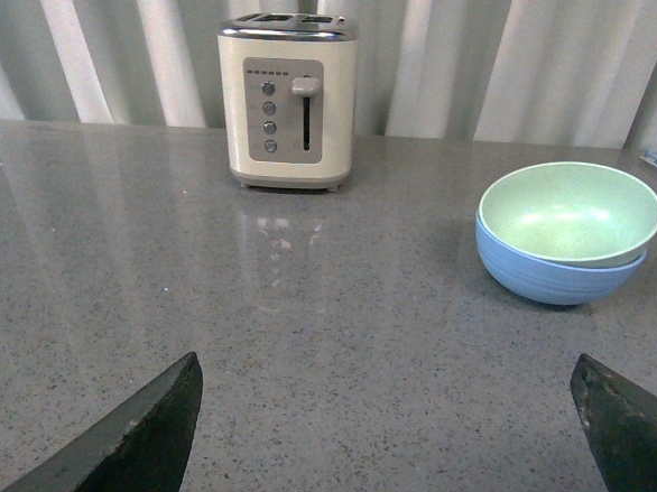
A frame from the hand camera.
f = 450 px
range to the green bowl at pixel (x=570, y=213)	413 mm
the blue bowl at pixel (x=543, y=280) along-axis offset from the fingertips	212 mm
lateral correction for the green bowl at pixel (x=570, y=213)	right by 206 mm
